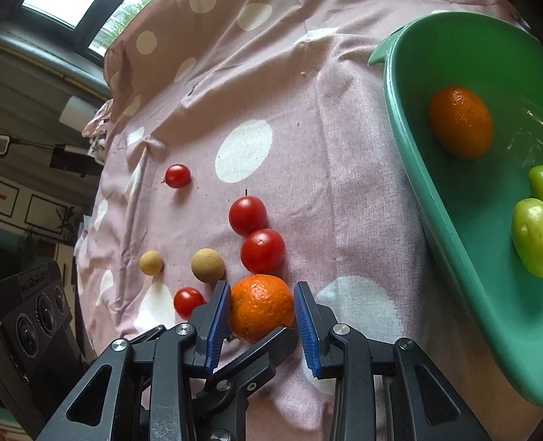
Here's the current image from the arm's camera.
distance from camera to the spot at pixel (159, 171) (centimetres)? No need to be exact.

28

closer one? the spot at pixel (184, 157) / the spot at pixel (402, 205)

spot at pixel (402, 205)

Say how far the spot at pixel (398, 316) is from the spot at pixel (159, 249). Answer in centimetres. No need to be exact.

24

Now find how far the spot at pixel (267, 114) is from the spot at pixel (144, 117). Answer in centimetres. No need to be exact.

37

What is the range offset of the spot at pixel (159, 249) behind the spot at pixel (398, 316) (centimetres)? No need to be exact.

15

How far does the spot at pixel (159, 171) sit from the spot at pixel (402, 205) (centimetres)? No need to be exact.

29

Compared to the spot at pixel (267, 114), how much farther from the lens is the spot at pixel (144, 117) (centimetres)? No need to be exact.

20

